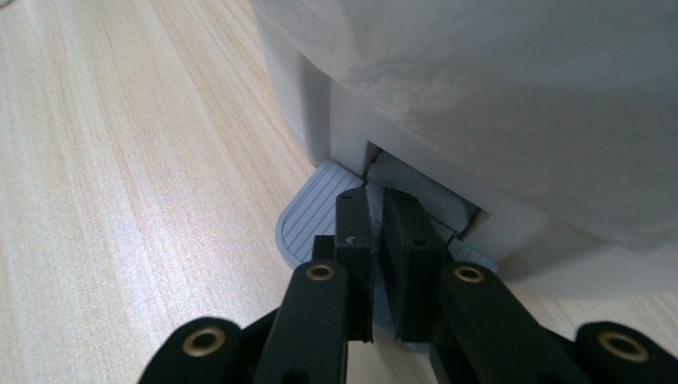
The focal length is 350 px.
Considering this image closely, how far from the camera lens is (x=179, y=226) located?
0.124 metres

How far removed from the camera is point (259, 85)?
0.154m

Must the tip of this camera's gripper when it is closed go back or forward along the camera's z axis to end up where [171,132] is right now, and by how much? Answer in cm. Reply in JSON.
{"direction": "forward", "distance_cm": 2.9}

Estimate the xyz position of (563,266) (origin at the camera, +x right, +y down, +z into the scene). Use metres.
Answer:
(0.058, 0.019, 0.089)

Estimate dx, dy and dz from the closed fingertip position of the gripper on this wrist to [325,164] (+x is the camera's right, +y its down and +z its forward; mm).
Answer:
(-13, -15, -8)

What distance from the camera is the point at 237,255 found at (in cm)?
12.0

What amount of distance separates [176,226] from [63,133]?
0.215 feet

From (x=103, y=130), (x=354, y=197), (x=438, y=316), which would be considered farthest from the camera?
(x=103, y=130)

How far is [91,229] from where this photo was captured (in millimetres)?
122

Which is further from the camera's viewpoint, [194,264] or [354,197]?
[194,264]

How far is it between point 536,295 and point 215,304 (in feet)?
0.354

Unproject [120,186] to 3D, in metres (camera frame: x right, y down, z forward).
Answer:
(-0.082, -0.002, 0.130)

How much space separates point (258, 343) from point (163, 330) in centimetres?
6.4

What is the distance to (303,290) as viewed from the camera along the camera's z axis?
62 mm

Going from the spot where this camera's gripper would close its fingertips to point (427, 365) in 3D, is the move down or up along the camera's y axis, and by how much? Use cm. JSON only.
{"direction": "down", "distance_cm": 4.7}

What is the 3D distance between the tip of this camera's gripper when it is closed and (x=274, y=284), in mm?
39

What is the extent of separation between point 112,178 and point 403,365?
0.123 metres

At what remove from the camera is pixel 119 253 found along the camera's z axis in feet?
0.388

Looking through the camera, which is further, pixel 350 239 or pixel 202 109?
pixel 202 109

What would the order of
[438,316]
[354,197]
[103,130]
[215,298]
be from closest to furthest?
[438,316]
[354,197]
[215,298]
[103,130]

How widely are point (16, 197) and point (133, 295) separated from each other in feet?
0.200

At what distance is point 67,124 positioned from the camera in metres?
0.141

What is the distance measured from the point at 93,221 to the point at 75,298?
2.7 cm

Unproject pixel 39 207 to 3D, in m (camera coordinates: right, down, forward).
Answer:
(-0.108, 0.006, 0.125)

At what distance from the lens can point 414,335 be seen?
7.5 cm

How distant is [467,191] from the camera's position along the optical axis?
0.298 feet

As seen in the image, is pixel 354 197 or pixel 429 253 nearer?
pixel 429 253
